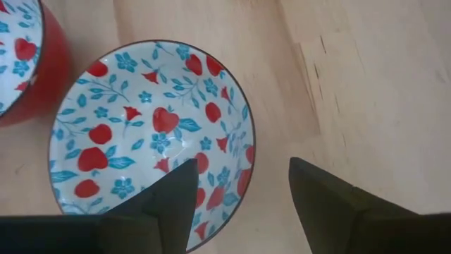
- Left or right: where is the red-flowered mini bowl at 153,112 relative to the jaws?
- Left.
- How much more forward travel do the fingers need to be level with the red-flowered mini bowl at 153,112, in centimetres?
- 6.6 cm.
